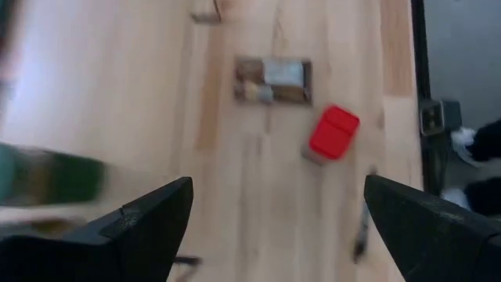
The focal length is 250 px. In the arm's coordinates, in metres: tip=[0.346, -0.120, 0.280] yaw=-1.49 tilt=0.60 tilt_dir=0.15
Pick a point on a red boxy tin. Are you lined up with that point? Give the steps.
Red boxy tin: pixel (333, 132)
Going straight down, the gripper lands at: (268, 201)
Offset right in the image ≈ 0.083 m
Offset up in the image ≈ 0.083 m
Image right, in the arm's axes = (cos(yaw), sin(yaw)) = (cos(-1.49), sin(-1.49)) = (0.081, -0.997)
Image up, in the arm's axes = (-sin(yaw), cos(yaw)) = (0.997, 0.081)
Move = offset right · image right + offset up · image up = 0.083 · (0.081, -0.997) + 0.083 · (0.997, 0.081) = (0.089, -0.076) m
Goal = tip + move = (0.346, -0.120) + (0.089, -0.076) = (0.435, -0.196) m
Length of the move = √(0.089² + (-0.076)²) = 0.117 m
Lined up (within 0.02 m)? 0.117 ≥ 0.02, so no
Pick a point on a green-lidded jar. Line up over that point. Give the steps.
Green-lidded jar: pixel (58, 179)
Going straight down, the gripper lands at: (268, 201)
Offset right in the image ≈ -0.262 m
Offset up in the image ≈ 0.024 m
Image right, in the arm's axes = (cos(yaw), sin(yaw)) = (cos(-1.49), sin(-1.49)) = (0.081, -0.997)
Image up, in the arm's axes = (-sin(yaw), cos(yaw)) = (0.997, 0.081)
Move = offset right · image right + offset up · image up = -0.262 · (0.081, -0.997) + 0.024 · (0.997, 0.081) = (0.003, 0.263) m
Goal = tip + move = (0.346, -0.120) + (0.003, 0.263) = (0.349, 0.143) m
Length of the move = √(0.003² + 0.263²) = 0.263 m
Already lined up (within 0.02 m)? 0.263 ≥ 0.02, so no
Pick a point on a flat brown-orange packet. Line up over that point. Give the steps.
Flat brown-orange packet: pixel (273, 81)
Going straight down, the gripper lands at: (268, 201)
Offset right in the image ≈ 0.011 m
Offset up in the image ≈ 0.189 m
Image right, in the arm's axes = (cos(yaw), sin(yaw)) = (cos(-1.49), sin(-1.49)) = (0.081, -0.997)
Image up, in the arm's axes = (-sin(yaw), cos(yaw)) = (0.997, 0.081)
Move = offset right · image right + offset up · image up = 0.011 · (0.081, -0.997) + 0.189 · (0.997, 0.081) = (0.189, 0.004) m
Goal = tip + move = (0.346, -0.120) + (0.189, 0.004) = (0.535, -0.116) m
Length of the move = √(0.189² + 0.004²) = 0.189 m
Already lined up (within 0.02 m)? 0.189 ≥ 0.02, so no
